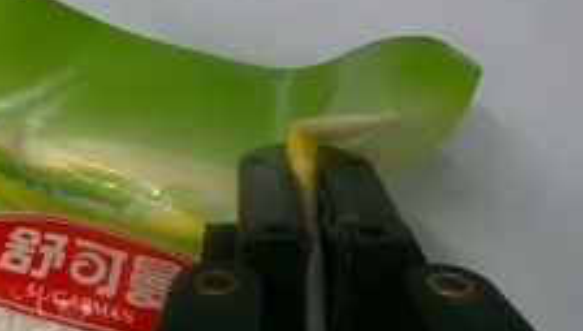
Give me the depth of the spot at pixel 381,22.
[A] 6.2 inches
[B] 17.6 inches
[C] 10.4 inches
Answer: A
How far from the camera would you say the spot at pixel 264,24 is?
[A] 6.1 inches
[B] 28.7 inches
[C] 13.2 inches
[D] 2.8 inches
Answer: A
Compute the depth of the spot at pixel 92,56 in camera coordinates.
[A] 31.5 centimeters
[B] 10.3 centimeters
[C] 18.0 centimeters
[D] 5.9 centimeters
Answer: B
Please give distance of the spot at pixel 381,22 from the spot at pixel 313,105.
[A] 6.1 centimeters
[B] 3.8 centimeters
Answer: A
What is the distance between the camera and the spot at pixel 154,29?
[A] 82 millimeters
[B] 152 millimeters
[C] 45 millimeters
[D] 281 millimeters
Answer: B
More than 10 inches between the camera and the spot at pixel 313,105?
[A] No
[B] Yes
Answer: A
